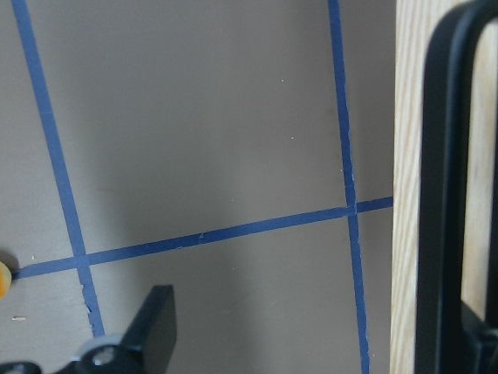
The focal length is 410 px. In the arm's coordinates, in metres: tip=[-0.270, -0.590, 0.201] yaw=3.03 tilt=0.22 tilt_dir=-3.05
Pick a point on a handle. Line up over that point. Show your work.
Handle: pixel (440, 213)
Where the gripper would land: (235, 203)
Error right in the image ≈ 0.026 m
Error up in the image ≈ 0.041 m, after correcting for the viewing angle (in raw pixels, the point is below the landing spot)
Image right, in the arm's axes = (cos(yaw), sin(yaw)) = (cos(3.03), sin(3.03)) = (-0.994, 0.111)
Image up, in the arm's axes = (-sin(yaw), cos(yaw)) = (-0.111, -0.994)
Move = error right × image right + error up × image up = 0.026 × (-0.994, 0.111) + 0.041 × (-0.111, -0.994) = (-0.030, -0.038) m
New position = tip + move = (-0.270, -0.590) + (-0.030, -0.038) = (-0.300, -0.628) m
Length of the move = √((-0.030)² + (-0.038)²) = 0.048 m
Lined up to begin with (within 0.02 m)? 0.048 ≥ 0.02, so no
